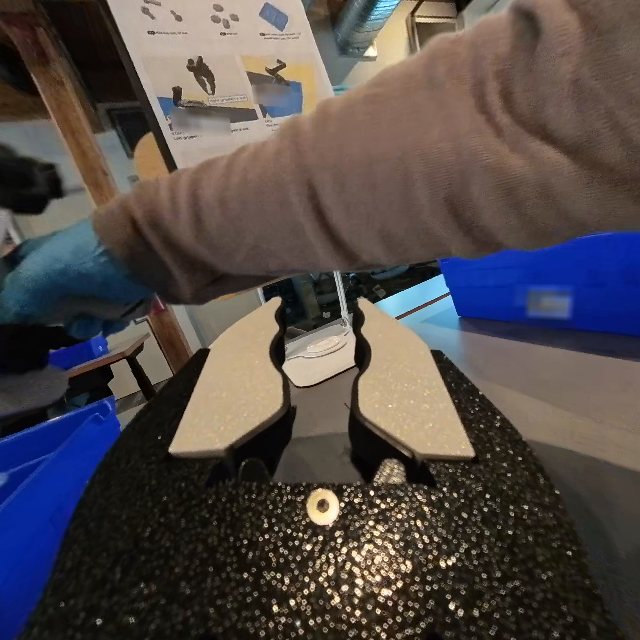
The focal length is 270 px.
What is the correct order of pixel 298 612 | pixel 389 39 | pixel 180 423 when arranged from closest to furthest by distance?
pixel 298 612, pixel 180 423, pixel 389 39

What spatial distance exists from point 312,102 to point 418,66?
0.40m

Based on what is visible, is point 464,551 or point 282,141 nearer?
point 464,551

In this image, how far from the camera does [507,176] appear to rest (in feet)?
0.35

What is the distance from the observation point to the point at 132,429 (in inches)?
2.63

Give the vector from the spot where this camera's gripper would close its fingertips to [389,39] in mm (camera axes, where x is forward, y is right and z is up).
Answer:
(2707, 734, 2972)

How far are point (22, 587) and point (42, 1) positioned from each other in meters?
3.88

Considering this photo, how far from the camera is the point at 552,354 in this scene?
267 mm

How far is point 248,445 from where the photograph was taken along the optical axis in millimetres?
65

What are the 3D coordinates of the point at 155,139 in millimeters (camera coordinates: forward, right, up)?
(351, -215, 236)

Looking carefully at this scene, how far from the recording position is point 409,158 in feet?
0.38

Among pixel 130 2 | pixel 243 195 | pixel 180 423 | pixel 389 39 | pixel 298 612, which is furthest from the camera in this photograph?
pixel 389 39

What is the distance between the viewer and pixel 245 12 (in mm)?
400

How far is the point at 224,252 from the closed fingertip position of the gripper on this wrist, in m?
0.07

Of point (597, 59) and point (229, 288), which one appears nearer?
point (597, 59)

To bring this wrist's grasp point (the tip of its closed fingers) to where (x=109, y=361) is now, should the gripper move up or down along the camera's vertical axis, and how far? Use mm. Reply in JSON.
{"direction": "down", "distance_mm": 219}

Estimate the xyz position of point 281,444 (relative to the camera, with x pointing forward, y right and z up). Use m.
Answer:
(0.075, -0.011, -0.035)

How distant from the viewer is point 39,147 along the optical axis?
279.0 cm

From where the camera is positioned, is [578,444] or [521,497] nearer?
[521,497]

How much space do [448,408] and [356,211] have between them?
99 mm

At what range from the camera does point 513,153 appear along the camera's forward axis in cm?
10.2

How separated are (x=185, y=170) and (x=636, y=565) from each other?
294 millimetres

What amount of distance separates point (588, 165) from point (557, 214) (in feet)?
0.06

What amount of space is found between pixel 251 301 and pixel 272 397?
3942mm

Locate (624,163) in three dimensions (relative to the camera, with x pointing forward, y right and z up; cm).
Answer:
(8.9, 10.1, 5.2)

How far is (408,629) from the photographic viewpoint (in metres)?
0.04

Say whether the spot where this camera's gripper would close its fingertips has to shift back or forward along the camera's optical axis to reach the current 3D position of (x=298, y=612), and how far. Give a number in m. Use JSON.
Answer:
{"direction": "back", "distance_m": 0.105}
